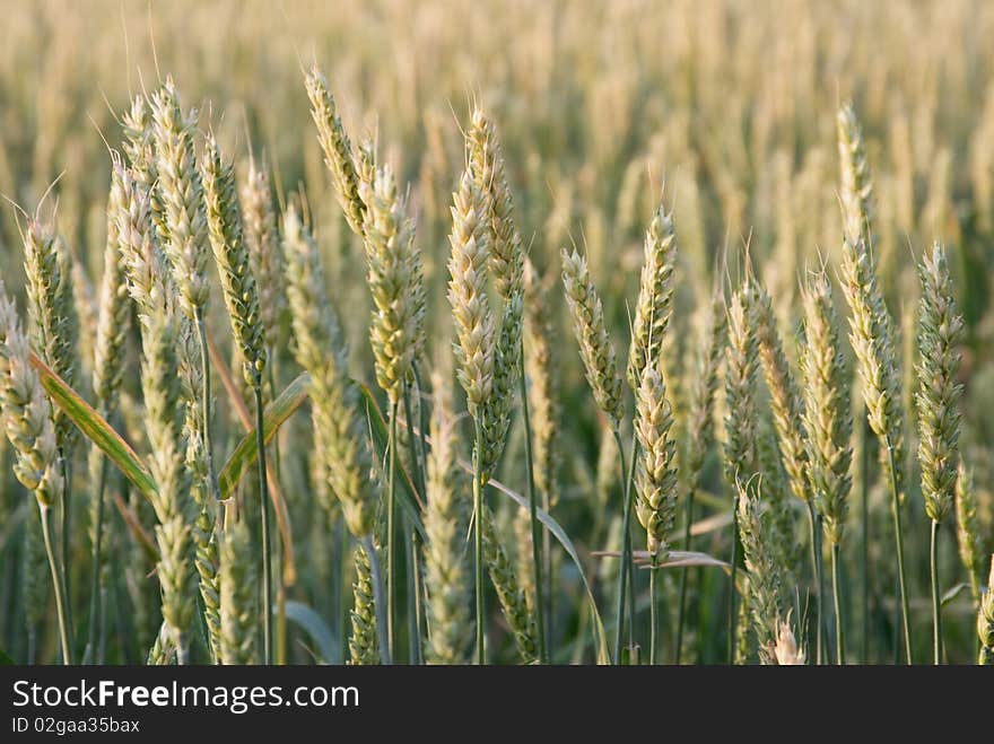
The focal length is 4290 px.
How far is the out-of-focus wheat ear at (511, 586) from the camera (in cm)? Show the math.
Edge pixels: (484, 523), (537, 663)
Actual size ~ 4.6 cm
Apparent size = sqrt((537 - 484)**2 + (663 - 523)**2) = 150 px
Distance = focal length * actual size / apparent size = 4290 * 4.6 / 150 = 131.6 cm
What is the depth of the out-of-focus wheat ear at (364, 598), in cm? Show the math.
Edge pixels: (358, 545), (366, 664)
Actual size ~ 3.6 cm
Apparent size = sqrt((366 - 358)**2 + (664 - 545)**2) = 119 px
Distance = focal length * actual size / apparent size = 4290 * 3.6 / 119 = 129.8 cm
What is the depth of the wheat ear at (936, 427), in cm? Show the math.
Edge pixels: (947, 257), (934, 663)
Actual size ~ 12.3 cm
Apparent size = sqrt((947 - 934)**2 + (663 - 257)**2) = 406 px
Distance = focal length * actual size / apparent size = 4290 * 12.3 / 406 = 130.0 cm
